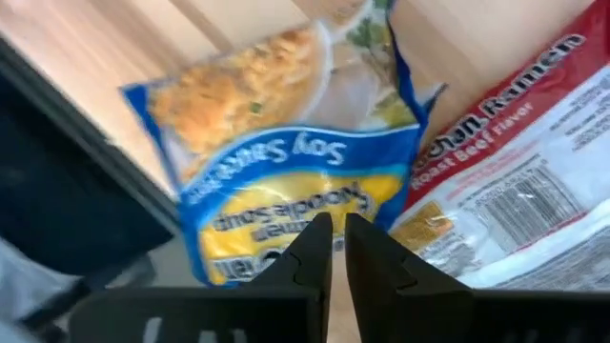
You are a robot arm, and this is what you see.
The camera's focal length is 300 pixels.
### Measuring in pixels up from the bottom edge of the photo, is the red-and-white packet seen at (505, 218) at a lesser height than the yellow-and-blue soy sauce packet seen at (284, 128)?
yes

### If you swept your gaze across the photo from one side edge to the other, which edge, right or left, should you start from to reach the red-and-white packet seen at (505, 218) as late as possible?
left

### From the camera's view, which of right or left makes the statement 'the yellow-and-blue soy sauce packet seen at (284, 128) lies to the ___ of the red-and-white packet seen at (505, 218)' true?
left

